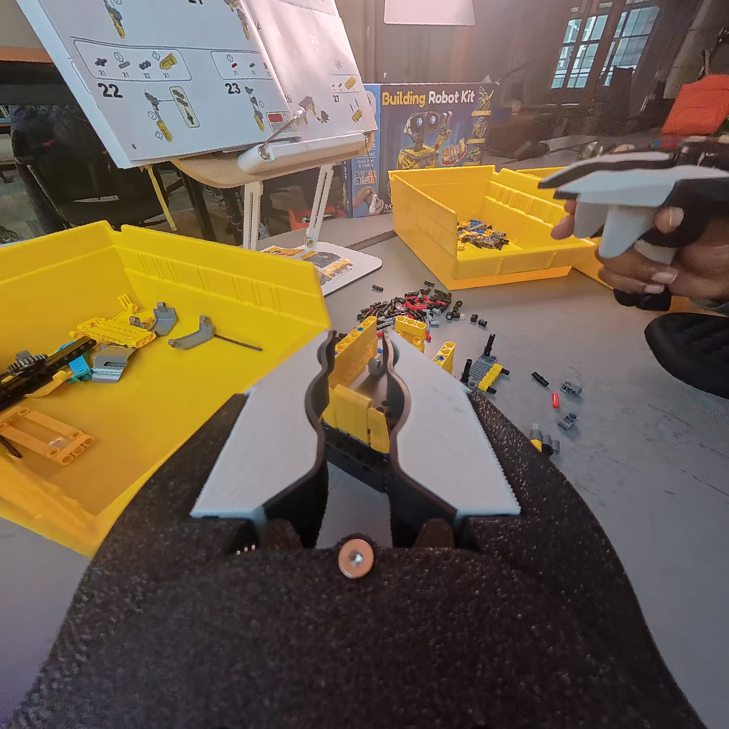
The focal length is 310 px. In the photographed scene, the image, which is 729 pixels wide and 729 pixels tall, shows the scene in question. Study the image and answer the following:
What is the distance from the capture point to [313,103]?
349 mm

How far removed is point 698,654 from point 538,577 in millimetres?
187

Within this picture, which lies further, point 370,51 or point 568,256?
point 370,51

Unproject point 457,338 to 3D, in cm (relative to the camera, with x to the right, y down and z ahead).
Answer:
(10.4, -2.9, 34.2)

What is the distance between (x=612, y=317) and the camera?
368 mm

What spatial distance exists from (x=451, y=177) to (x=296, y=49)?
0.34 metres

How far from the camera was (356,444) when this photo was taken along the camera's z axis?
0.677ft

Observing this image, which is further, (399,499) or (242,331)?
(242,331)

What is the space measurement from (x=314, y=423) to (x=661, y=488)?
0.26 meters

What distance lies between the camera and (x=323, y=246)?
54.6 centimetres

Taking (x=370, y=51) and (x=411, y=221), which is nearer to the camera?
(x=411, y=221)

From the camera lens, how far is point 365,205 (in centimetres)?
68.0

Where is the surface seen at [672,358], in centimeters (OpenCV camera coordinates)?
(29.3, -0.6, 29.1)

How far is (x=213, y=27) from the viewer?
246mm

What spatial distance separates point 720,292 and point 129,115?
46.7 centimetres

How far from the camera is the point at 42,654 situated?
0.486ft

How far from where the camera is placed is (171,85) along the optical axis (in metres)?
0.23
